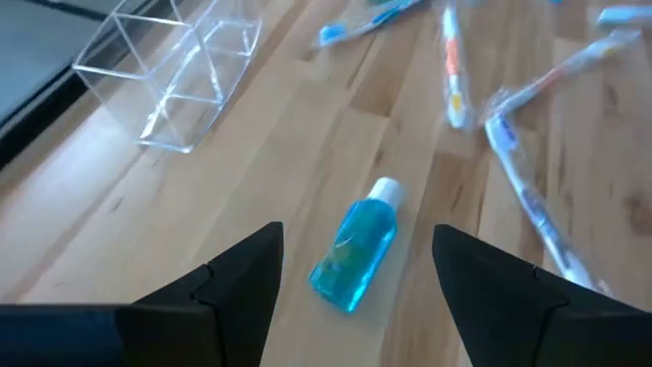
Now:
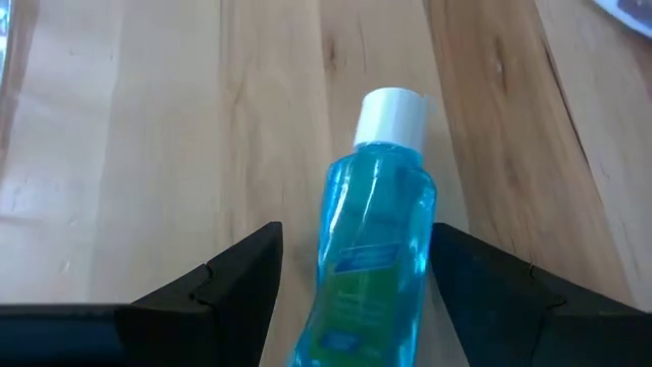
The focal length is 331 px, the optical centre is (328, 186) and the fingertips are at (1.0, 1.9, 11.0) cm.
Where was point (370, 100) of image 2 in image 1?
[380, 181]
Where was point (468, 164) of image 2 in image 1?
[417, 234]
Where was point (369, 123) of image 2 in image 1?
[376, 190]
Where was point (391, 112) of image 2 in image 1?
[387, 189]
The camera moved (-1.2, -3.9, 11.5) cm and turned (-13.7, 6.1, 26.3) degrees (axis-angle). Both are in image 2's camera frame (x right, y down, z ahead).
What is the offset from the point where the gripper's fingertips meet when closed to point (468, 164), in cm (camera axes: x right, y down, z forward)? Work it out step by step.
In image 1: (417, 234)
Lens distortion: small
Without the rotation = (417, 234) rotated by (13.7, -6.1, -26.3) degrees = (376, 121)
Disparity in x = 376 − 468 = -92 px
Pixels from centre = 376 − 328 = 48 px
Depth = (focal length × move right − pixels from centre × move ahead) / disparity = (331 × (-1.2) − 48 × 11.5) / (-92) = (-397.2 − 552) / (-92) = -949.2 / (-92) = 10.3 cm
Right of the camera = (x − centre x) × depth / focal length = (468 − 328) × 10.3 / 331 = 4.4 cm
Down from the camera = (y − centre y) × depth / focal length = (164 − 186) × 10.3 / 331 = -0.7 cm
Offset = (right, down, depth) − fingertips = (4.4, -0.7, 10.3) − (1.0, 1.9, 11.0) = (3.4, -2.6, -0.7) cm
Between the fingers? no
